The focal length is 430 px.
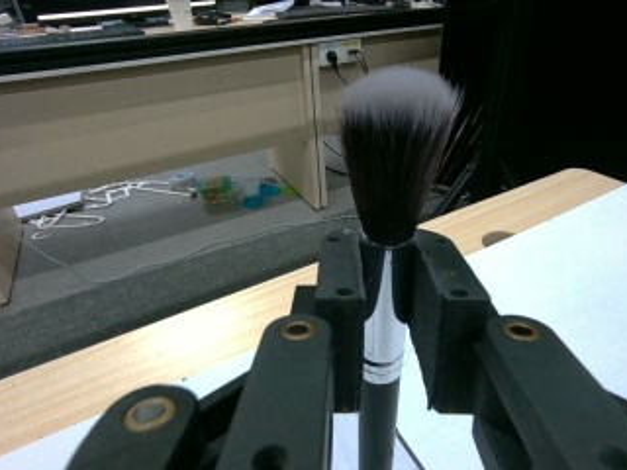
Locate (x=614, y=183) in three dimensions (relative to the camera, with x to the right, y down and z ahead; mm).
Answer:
(414, -72, 550)

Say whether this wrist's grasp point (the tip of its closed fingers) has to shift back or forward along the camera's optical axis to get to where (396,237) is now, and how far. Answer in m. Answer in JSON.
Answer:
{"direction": "back", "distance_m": 0.019}

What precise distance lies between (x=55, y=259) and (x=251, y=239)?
708mm

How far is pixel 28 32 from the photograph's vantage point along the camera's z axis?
4.087 feet

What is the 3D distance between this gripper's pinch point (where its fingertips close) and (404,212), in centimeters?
2.6

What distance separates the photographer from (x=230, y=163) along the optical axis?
6.868 ft

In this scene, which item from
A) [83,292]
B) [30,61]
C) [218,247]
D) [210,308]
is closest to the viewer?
[210,308]

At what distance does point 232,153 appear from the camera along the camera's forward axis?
4.806 ft

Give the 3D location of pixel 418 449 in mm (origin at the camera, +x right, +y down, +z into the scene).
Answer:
(64, 131, 253)

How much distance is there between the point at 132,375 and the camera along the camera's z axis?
347 mm

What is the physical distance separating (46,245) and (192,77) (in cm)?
93.8

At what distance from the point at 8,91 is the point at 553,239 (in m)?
1.32

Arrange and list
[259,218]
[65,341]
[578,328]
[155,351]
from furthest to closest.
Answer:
[259,218]
[65,341]
[155,351]
[578,328]

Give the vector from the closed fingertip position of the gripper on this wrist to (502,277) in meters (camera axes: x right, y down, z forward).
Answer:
(0.157, 0.032, 0.269)

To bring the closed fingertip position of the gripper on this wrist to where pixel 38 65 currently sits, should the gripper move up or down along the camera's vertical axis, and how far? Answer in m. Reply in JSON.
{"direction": "up", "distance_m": 0.307}

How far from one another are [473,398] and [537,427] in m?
0.03

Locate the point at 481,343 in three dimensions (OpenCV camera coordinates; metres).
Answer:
(0.030, 0.019, 0.072)

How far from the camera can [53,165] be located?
1.28 metres

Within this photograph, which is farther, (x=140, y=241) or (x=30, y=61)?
(x=140, y=241)

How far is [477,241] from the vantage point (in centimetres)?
45.6

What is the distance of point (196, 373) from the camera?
13.47 inches

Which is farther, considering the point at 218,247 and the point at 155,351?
the point at 218,247

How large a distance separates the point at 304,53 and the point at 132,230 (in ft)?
3.18

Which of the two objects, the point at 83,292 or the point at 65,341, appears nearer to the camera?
the point at 65,341

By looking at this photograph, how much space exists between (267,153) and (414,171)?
6.683 ft

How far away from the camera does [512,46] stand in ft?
3.75

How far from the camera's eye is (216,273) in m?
1.47
